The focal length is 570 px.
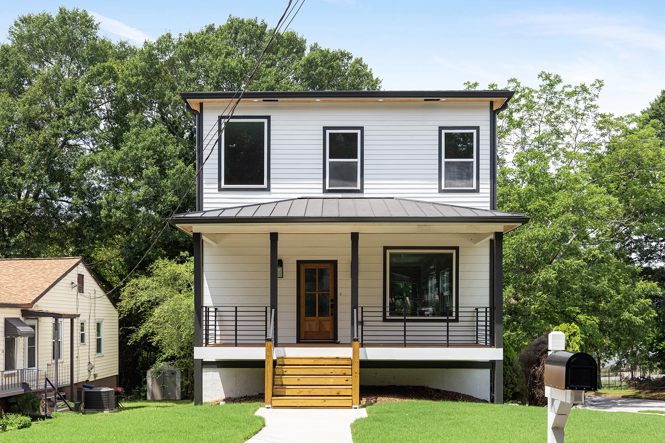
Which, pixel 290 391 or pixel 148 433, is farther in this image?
pixel 290 391

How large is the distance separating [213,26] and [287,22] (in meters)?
23.9

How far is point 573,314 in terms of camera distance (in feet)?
63.0

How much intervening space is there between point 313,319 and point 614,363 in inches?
993

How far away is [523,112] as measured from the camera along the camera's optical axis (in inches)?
1089

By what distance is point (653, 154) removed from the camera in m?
24.7

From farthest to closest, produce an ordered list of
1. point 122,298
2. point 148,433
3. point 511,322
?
1. point 122,298
2. point 511,322
3. point 148,433

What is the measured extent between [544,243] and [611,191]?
28.3 ft

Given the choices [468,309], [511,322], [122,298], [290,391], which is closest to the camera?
[290,391]

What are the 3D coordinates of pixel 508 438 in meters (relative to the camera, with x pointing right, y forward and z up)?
(2.51, 8.09, -3.10)

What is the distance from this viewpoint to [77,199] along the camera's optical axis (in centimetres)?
2409

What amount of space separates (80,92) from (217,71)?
6100 millimetres

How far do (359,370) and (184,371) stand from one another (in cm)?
1038

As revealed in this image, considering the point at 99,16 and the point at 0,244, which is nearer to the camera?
the point at 0,244

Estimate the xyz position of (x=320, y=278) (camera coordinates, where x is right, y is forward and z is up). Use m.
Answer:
(-0.31, 14.48, -1.45)

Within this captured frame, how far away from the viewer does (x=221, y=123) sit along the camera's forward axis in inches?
574

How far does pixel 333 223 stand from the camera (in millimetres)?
12125

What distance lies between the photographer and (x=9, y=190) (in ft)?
77.0

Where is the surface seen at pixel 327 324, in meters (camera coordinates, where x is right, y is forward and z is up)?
(-0.12, 14.36, -2.61)

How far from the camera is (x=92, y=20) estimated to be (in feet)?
94.7

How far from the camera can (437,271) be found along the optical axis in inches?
562

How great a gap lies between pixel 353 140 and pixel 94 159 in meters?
13.8

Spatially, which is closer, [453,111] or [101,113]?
[453,111]
